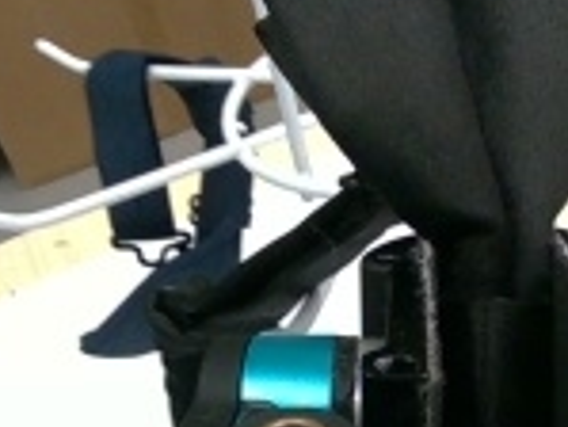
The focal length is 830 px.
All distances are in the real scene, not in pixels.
### What distance is there between point <131, 9> and point <81, 108>?
Between point <131, 9> and point <81, 108>, the distance is 9.6 in.

### Tell me by how much point <81, 108> is farther from the camera than point <264, 230>.
Compared with point <264, 230>, point <81, 108> is farther from the lens by 55.8 in.

### What's the distance to point <131, 9> from the camera position?
From where the picture was taken, point <131, 9> is about 74.9 in away.

### Does point <85, 188> lie beyond 46 in of the camera?
Yes

